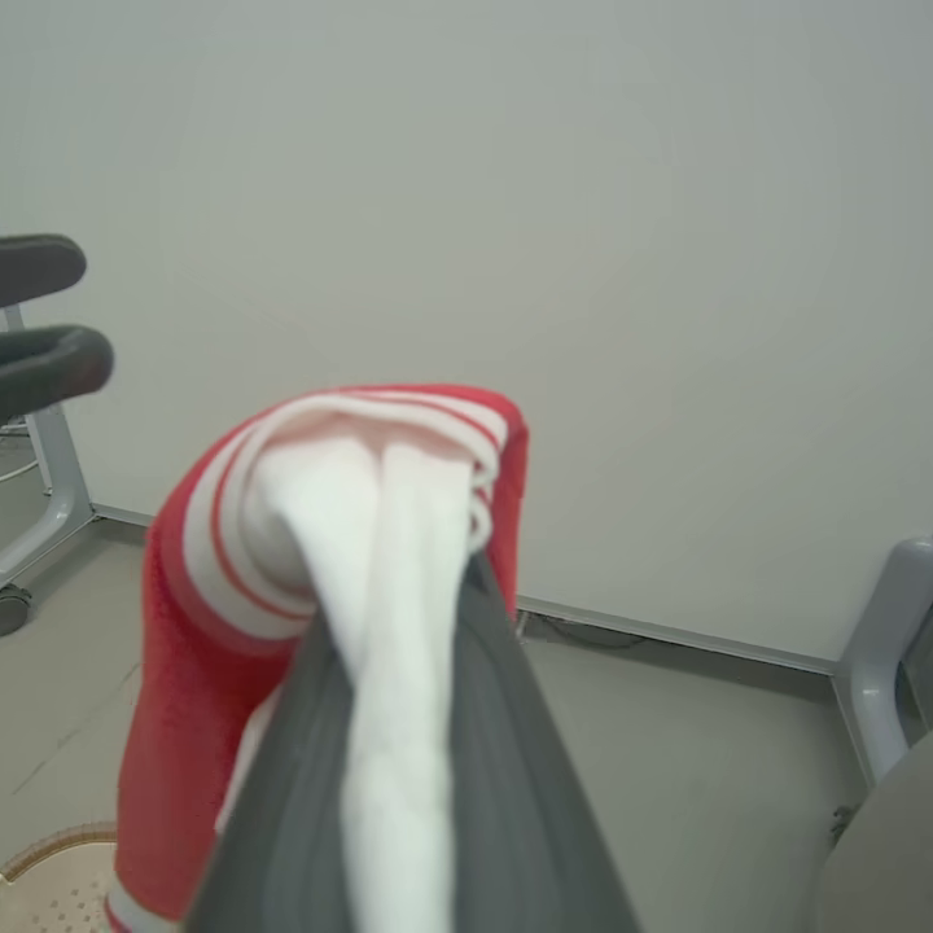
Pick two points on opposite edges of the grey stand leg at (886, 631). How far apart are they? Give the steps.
Real size ≈ 20.6 cm
Edge pixels: (860, 761), (906, 540)
Apparent size = √((906 - 860)² + (761 - 540)²) = 226 px
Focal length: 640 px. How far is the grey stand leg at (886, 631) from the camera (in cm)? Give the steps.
Depth = focal length × real size / apparent size = 640 × 20.6 / 226 = 58.3 cm
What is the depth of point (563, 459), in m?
0.61
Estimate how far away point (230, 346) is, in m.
0.67
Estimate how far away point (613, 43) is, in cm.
44.1
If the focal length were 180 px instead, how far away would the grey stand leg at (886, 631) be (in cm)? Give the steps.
Depth = focal length × real size / apparent size = 180 × 20.6 / 226 = 16.4 cm
